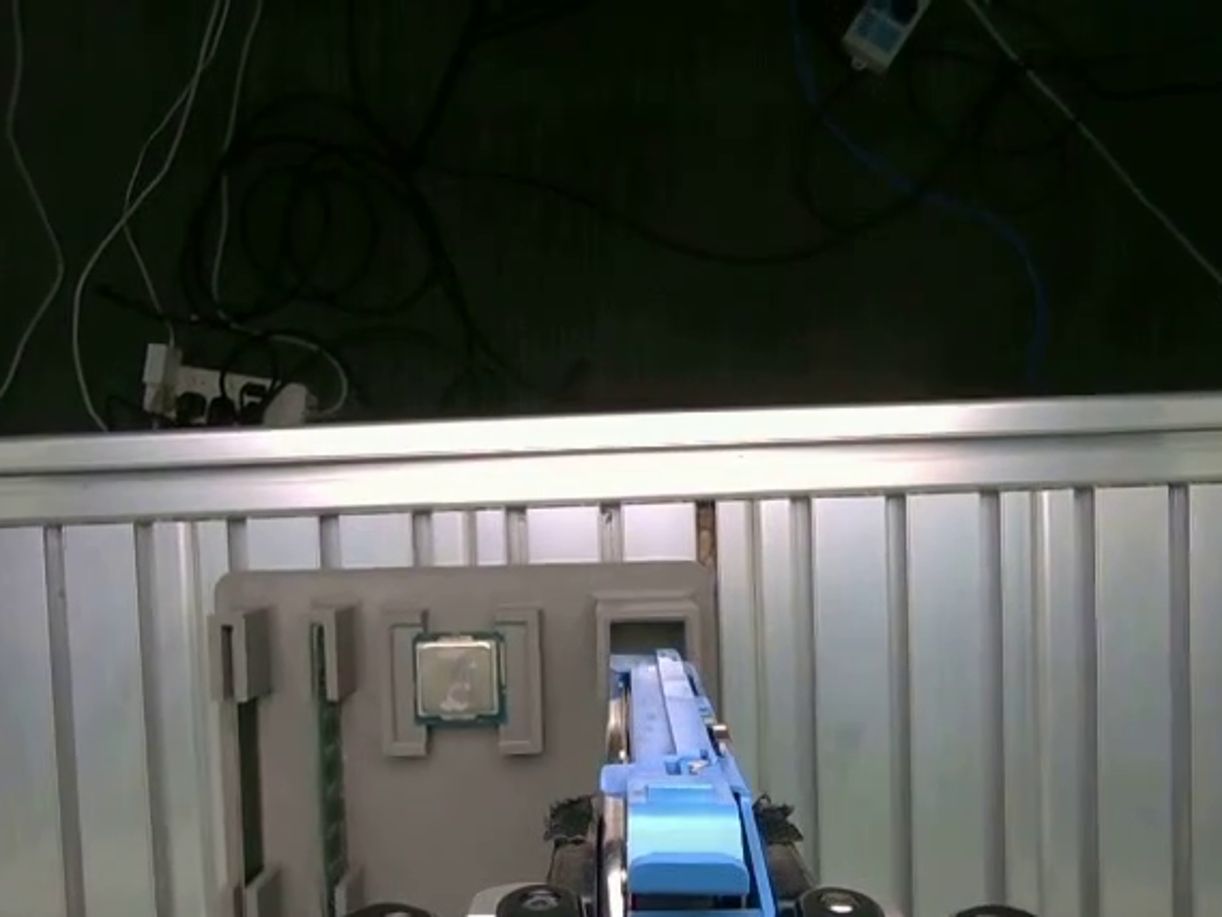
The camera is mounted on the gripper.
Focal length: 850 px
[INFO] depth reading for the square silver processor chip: 13.4 inches
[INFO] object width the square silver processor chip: 1.4 inches
